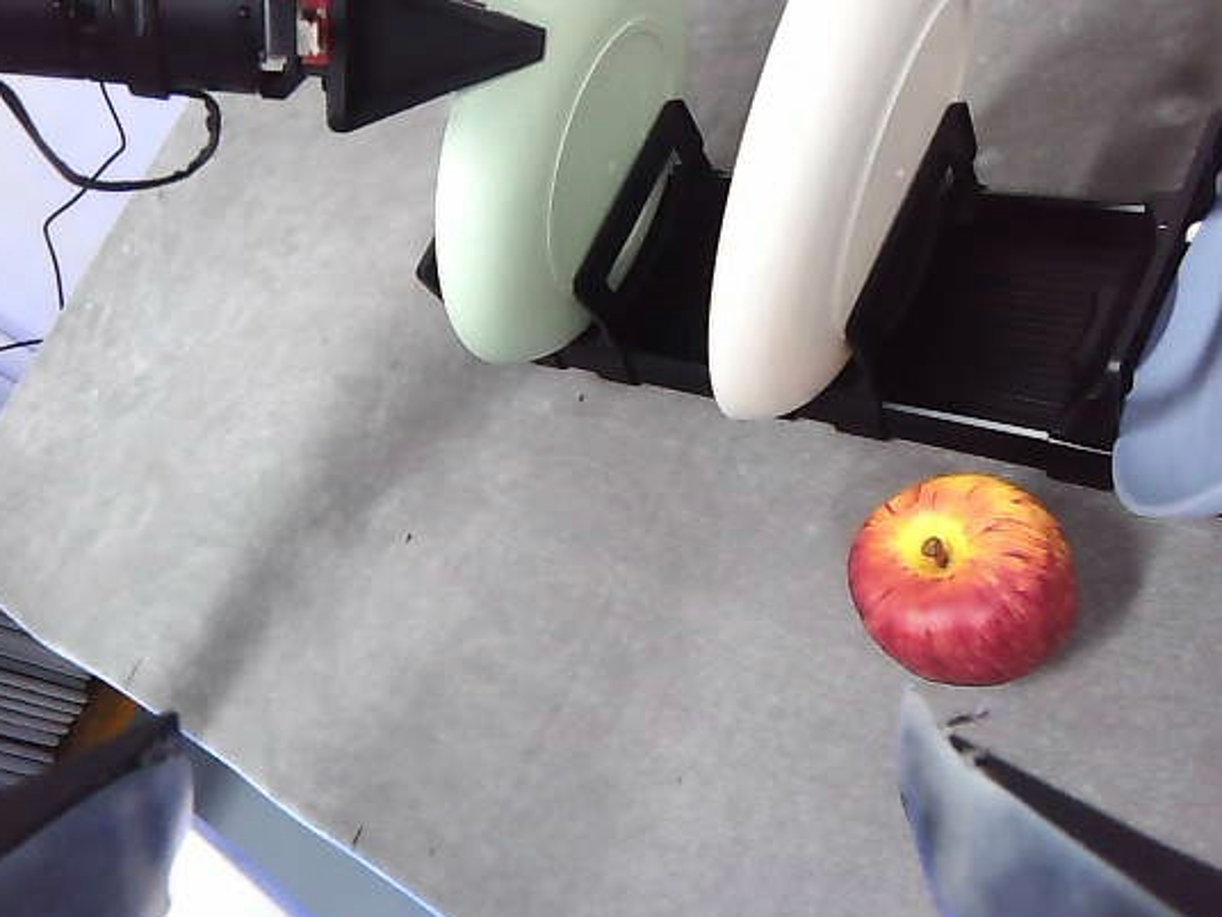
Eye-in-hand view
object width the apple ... 7.3 cm.
